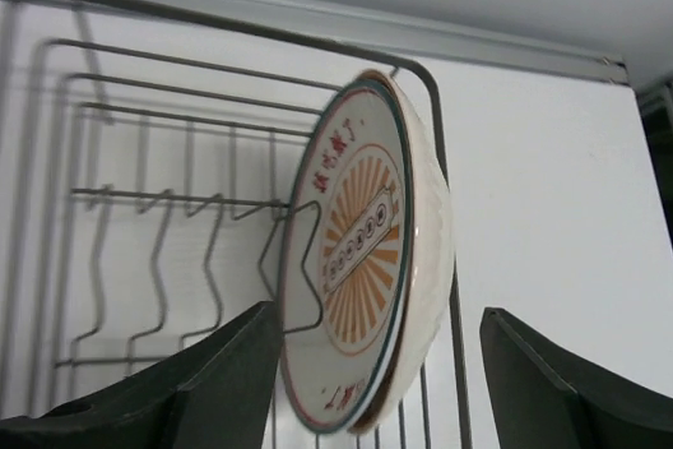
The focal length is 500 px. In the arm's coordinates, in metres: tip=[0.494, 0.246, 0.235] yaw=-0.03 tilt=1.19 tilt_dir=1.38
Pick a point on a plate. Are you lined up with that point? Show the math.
Plate: at (347, 239)
Where the gripper would land if lowered straight down: (253, 369)
Offset right in the picture: about 0.033 m
Offset up in the picture: about 0.068 m
Picture right, in the arm's axes = (cos(yaw), sin(yaw)) = (cos(-0.03), sin(-0.03)) = (1.000, -0.030)
Picture up, in the arm's axes = (-sin(yaw), cos(yaw)) = (0.030, 1.000)
Move = offset right * picture right + offset up * picture up = 0.033 * (1.000, -0.030) + 0.068 * (0.030, 1.000) = (0.035, 0.067) m
Target = tip + move = (0.494, 0.246) + (0.035, 0.067) = (0.529, 0.313) m
Distance to move = sqrt(0.035^2 + 0.067^2) = 0.076 m
Lined up (within 0.02 m)? 0.076 >= 0.02, so no
